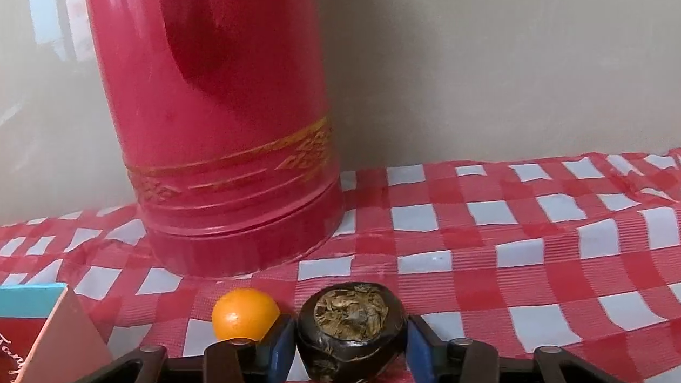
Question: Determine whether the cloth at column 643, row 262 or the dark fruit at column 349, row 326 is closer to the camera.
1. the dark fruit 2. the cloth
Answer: 1

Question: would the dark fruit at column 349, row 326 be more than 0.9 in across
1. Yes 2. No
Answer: 1

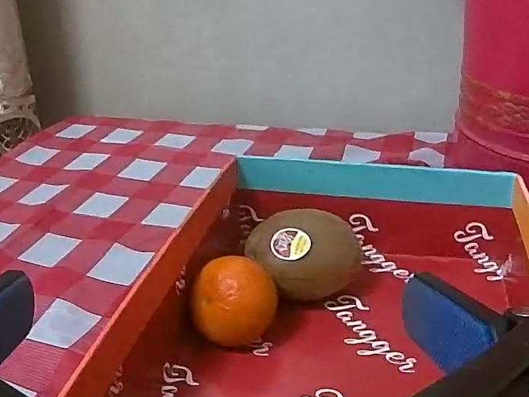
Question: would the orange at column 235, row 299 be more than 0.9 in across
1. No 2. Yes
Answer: 2

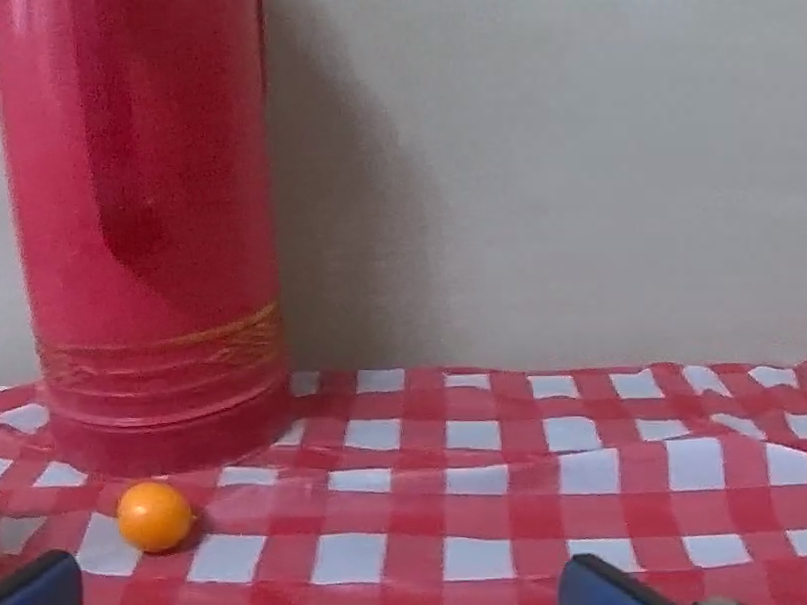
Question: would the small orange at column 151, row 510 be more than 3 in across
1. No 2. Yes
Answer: 1

